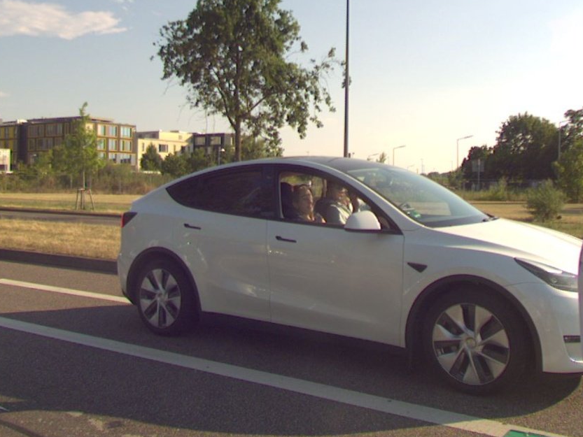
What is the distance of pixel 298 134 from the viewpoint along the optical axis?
27.3 meters

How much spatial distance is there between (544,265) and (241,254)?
93.3 inches

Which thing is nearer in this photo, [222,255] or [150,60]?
[222,255]

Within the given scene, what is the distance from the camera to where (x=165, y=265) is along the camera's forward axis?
6182 mm

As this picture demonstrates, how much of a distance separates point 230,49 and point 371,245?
22359 millimetres

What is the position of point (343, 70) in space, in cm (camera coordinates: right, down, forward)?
(211, -587, 2833)

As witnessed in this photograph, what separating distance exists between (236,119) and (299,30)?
450cm

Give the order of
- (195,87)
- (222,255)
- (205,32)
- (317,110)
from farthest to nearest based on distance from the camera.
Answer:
(195,87) → (317,110) → (205,32) → (222,255)

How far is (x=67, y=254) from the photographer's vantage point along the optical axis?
11.4 m

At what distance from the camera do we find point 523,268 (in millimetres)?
4542

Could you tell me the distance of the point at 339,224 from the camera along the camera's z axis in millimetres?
5536

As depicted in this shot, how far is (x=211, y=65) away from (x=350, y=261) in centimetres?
2518

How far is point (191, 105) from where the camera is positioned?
3210 cm

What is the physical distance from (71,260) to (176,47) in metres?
20.0

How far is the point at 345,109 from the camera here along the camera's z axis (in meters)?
25.9

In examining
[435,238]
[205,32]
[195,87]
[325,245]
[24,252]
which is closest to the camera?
[435,238]

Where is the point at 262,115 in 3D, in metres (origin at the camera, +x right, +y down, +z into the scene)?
(-1.23, -4.33, 29.99)

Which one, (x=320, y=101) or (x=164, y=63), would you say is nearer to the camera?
(x=320, y=101)

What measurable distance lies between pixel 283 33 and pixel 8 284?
21.2 metres

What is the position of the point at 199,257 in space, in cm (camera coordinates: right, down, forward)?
(-80, 33, 604)

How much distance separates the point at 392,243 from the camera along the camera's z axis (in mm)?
5069

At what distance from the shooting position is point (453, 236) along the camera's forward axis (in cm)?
490

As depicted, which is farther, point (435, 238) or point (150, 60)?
point (150, 60)
